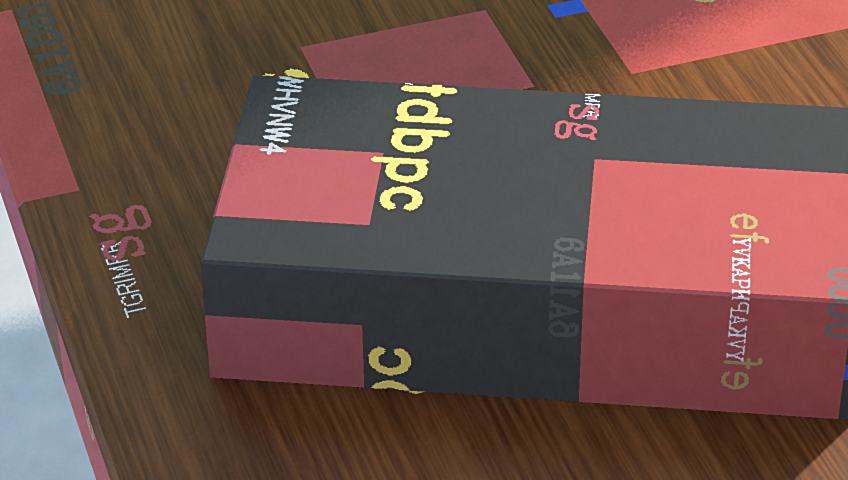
Tell me how far into the scene the surface at (404, 182) sits, measured from the camera. (in meters) Leave out the unit.
0.678
Distance of the surface at (487, 283) relative to the surface at (600, 197)? (in meters) Leave out the unit.
0.047
Give me the range from the camera to the surface at (823, 257). (in meters) Leave out the unit.
0.652
How far is the surface at (487, 283) from where the picture was taken? (in meters) Leave out the unit.
0.647
Compute the norm of the vector from the surface at (479, 295) to the surface at (823, 257). (in meters) Leave out the unit.
0.092
Let me know whether the surface at (476, 323) is farther from the camera than 0.3 m. Reply YES or NO.
YES
please estimate depth for the surface at (690, 404)
(in meters) Leave out the unit.
0.667
